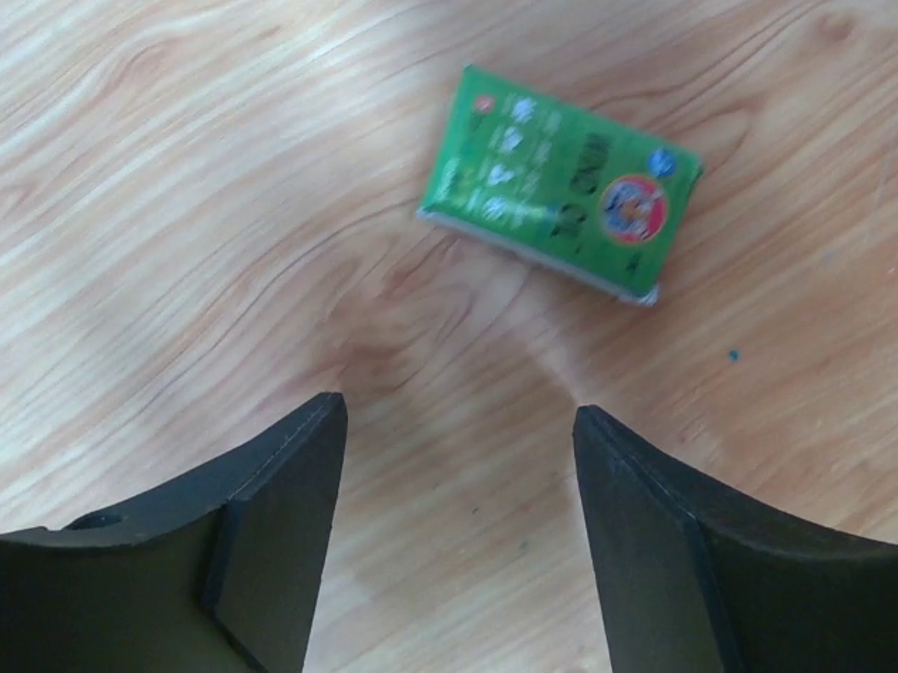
The object referred to as the small green box at [560, 184] is roughly 56 mm long.
For the small green box at [560, 184], the width is 34 mm.
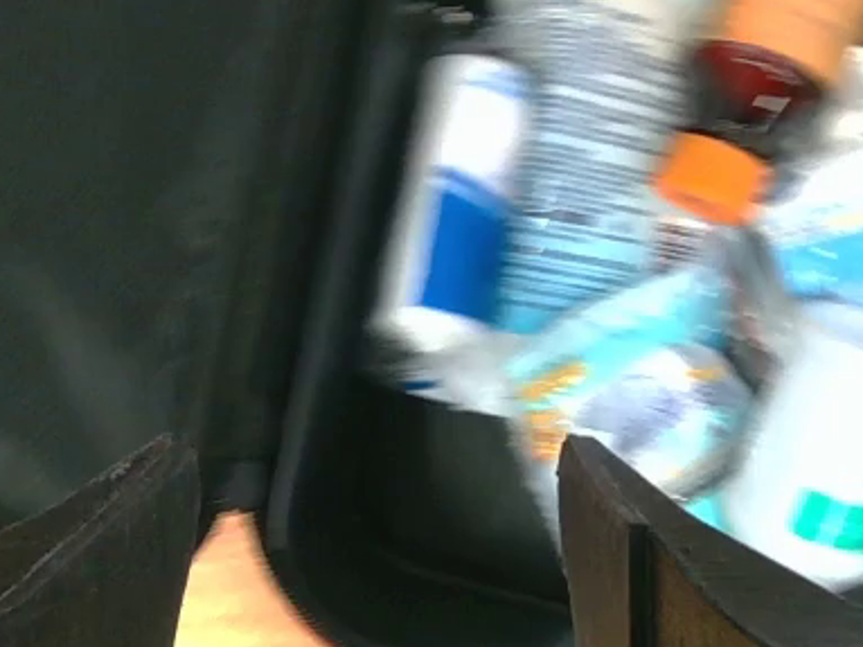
For the orange cap at [713, 176], the width is 28 mm.
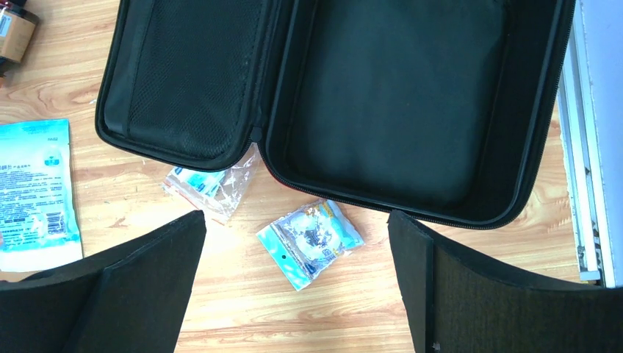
For the packet at [312, 235], the width is 92 mm.
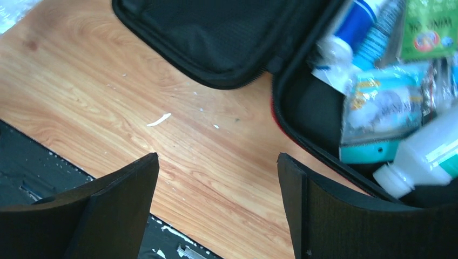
For the teal-edged packet at [382, 117], the width is 71 mm.
